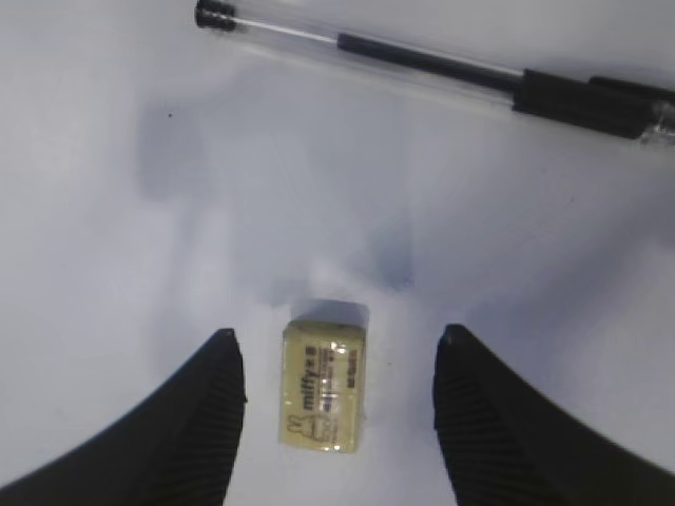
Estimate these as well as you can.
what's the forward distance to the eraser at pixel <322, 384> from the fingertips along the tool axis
0.9 centimeters
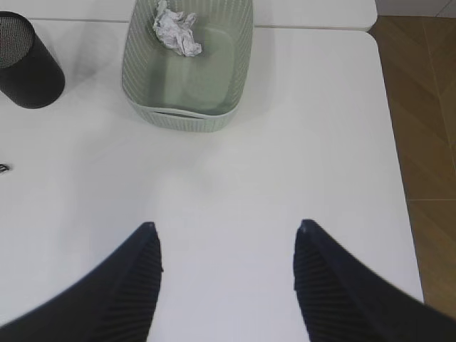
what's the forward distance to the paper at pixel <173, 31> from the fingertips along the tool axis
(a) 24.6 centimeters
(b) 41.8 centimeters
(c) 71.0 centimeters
b
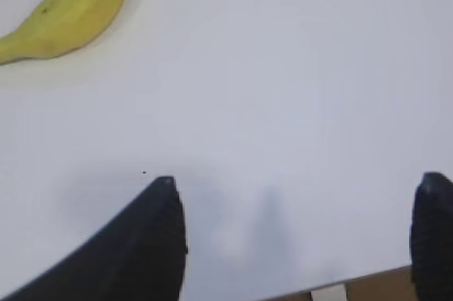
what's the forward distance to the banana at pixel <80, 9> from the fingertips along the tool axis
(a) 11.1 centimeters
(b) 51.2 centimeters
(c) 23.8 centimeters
c
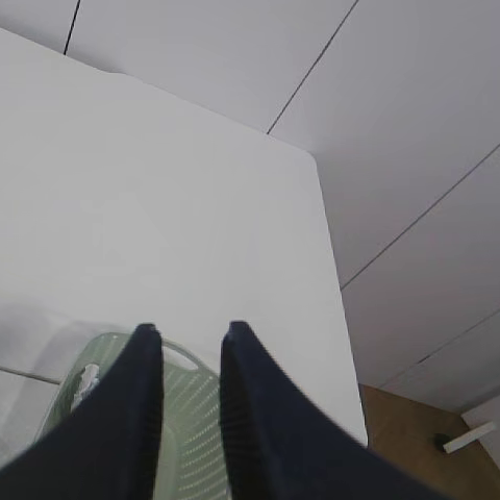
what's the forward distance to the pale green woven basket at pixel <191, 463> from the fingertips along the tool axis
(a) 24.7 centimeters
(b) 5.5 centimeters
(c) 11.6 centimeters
a
